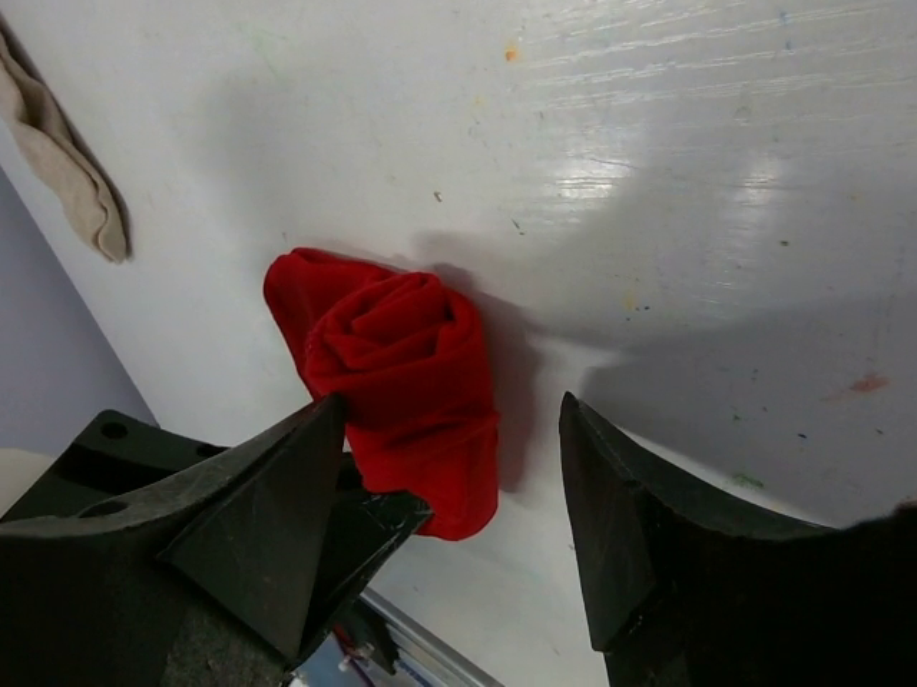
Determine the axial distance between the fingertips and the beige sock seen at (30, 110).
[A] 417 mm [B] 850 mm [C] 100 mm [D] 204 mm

[D]

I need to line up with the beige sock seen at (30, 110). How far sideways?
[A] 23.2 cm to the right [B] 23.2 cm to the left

[B]

